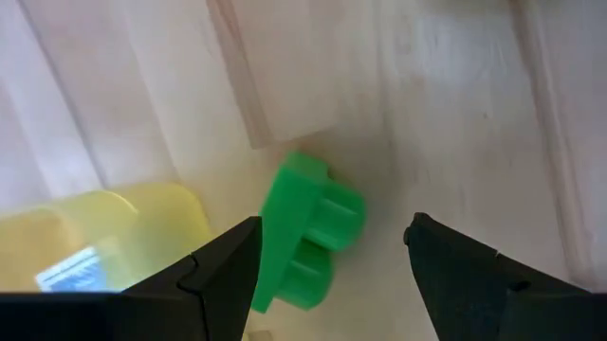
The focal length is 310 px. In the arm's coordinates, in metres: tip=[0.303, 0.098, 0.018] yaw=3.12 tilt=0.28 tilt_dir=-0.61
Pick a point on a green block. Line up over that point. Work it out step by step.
Green block: pixel (313, 211)
Spot straight below the gripper: (339, 216)
Offset right in the picture ≈ -0.010 m
Offset up in the picture ≈ 0.002 m
Picture right, in the arm's axes = (cos(yaw), sin(yaw)) = (cos(3.12), sin(3.12)) = (-1.000, 0.022)
Picture up, in the arm's axes = (-sin(yaw), cos(yaw)) = (-0.022, -1.000)
Move = offset right × picture right + offset up × picture up = -0.010 × (-1.000, 0.022) + 0.002 × (-0.022, -1.000) = (0.010, -0.002) m
Target = tip + move = (0.303, 0.098) + (0.010, -0.002) = (0.313, 0.096) m
Length of the move = √(0.010² + (-0.002)²) = 0.010 m
Lined up before the move (within 0.02 m)? 0.010 < 0.02, so yes
